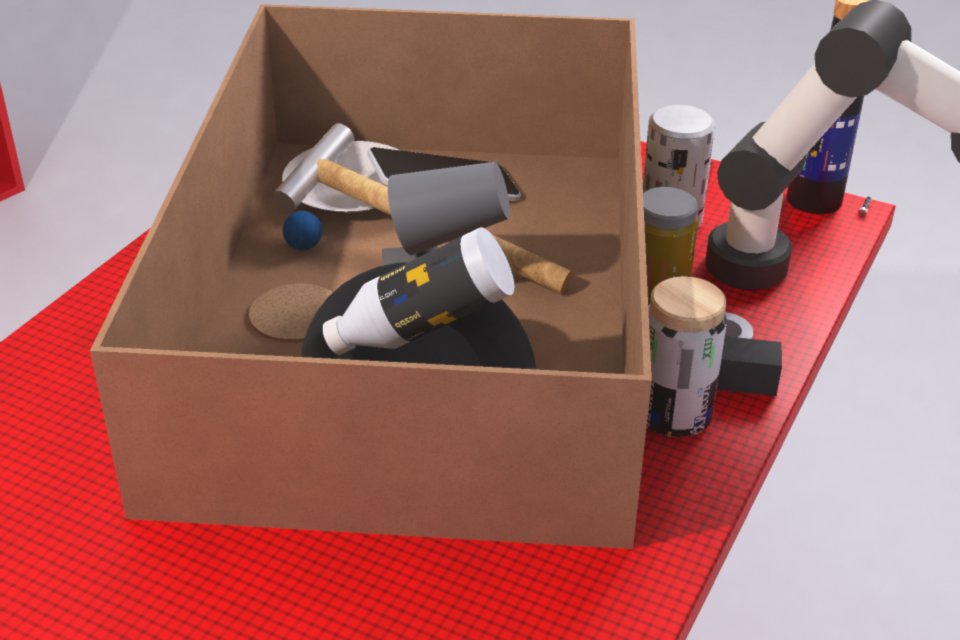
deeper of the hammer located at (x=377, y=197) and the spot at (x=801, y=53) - the spot at (x=801, y=53)
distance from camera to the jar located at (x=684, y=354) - 108cm
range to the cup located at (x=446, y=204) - 120cm
